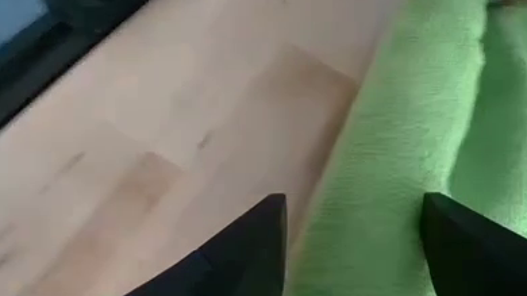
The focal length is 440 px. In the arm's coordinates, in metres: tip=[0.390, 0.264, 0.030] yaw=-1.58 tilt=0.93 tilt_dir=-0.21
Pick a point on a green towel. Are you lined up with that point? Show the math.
Green towel: at (480, 142)
Where the gripper would land if lowered straight down: (358, 216)
Gap right in the image ~ 0.055 m
Gap up in the image ~ 0.041 m
Image right, in the arm's axes = (cos(yaw), sin(yaw)) = (cos(-1.58), sin(-1.58)) = (-0.009, -1.000)
Image up, in the arm's axes = (-sin(yaw), cos(yaw)) = (1.000, -0.009)
Move = gap right * image right + gap up * image up = 0.055 * (-0.009, -1.000) + 0.041 * (1.000, -0.009) = (0.041, -0.055) m
Goal = tip + move = (0.390, 0.264) + (0.041, -0.055) = (0.431, 0.209) m
Distance to move = sqrt(0.041**2 + (-0.055)**2) = 0.069 m
Lined up (within 0.02 m)? 0.069 >= 0.02, so no
